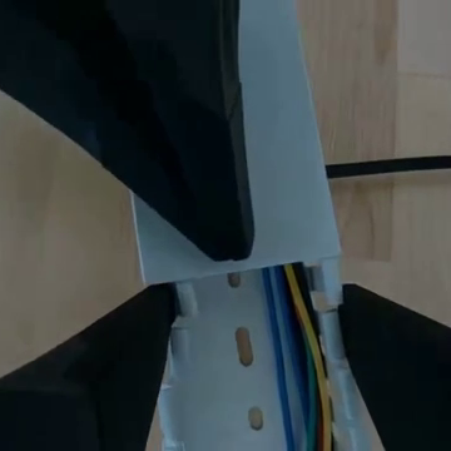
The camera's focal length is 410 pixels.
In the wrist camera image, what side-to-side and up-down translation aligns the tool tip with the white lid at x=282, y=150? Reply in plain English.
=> Move 0.5 cm to the right and 3.9 cm up to align with the white lid at x=282, y=150.
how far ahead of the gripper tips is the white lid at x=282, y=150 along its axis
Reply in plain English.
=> Close to 0.5 cm.
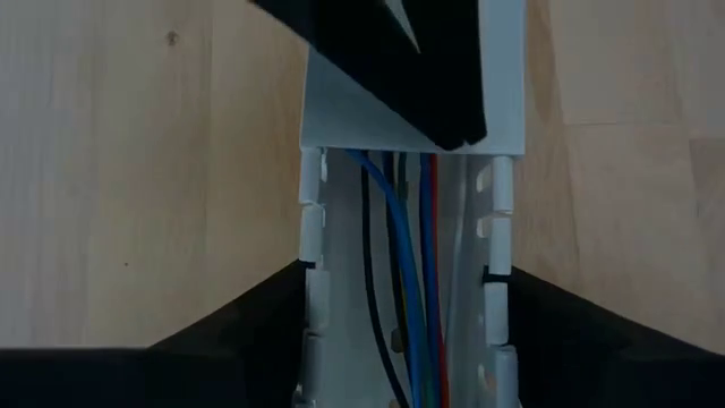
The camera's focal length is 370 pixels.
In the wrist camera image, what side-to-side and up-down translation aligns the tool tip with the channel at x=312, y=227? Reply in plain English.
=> Move 2.3 cm to the left and 2.0 cm up to align with the channel at x=312, y=227.
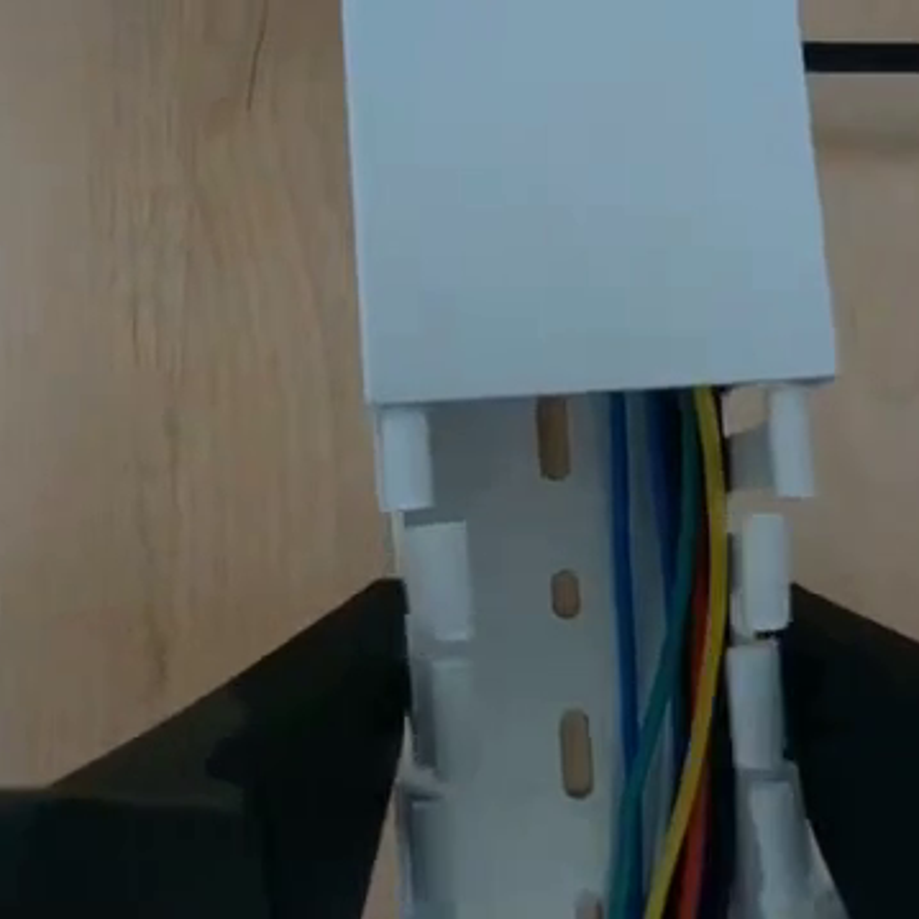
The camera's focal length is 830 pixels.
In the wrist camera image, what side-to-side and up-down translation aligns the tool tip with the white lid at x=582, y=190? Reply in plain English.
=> Move 0.3 cm to the left and 5.3 cm up to align with the white lid at x=582, y=190.
